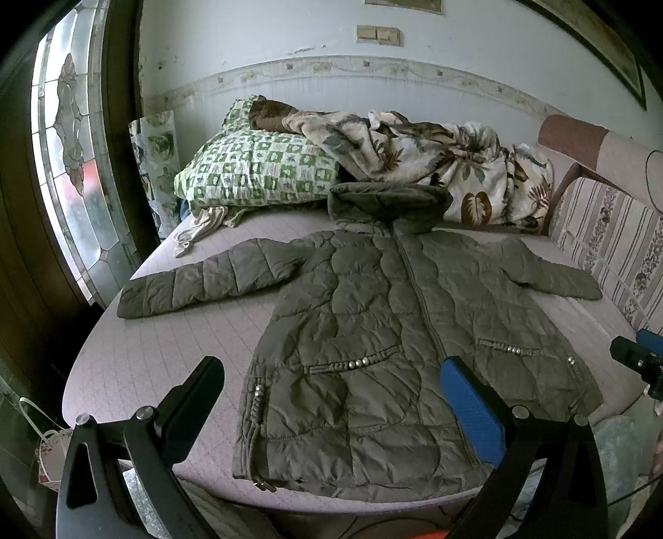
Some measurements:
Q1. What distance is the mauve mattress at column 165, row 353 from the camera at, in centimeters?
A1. The depth of the mauve mattress at column 165, row 353 is 35.9 cm.

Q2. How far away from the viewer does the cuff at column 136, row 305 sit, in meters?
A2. The camera sees the cuff at column 136, row 305 at a depth of 0.410 m.

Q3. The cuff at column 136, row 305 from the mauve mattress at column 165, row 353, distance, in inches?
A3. The estimated distance from the mauve mattress at column 165, row 353 to the cuff at column 136, row 305 is 5.7 in.

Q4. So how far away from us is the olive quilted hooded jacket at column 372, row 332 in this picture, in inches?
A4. The camera sees the olive quilted hooded jacket at column 372, row 332 at a depth of 14.4 in.

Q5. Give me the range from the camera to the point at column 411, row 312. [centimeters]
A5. In camera coordinates, the point at column 411, row 312 has a depth of 40.3 cm.

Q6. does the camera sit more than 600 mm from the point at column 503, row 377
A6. No.

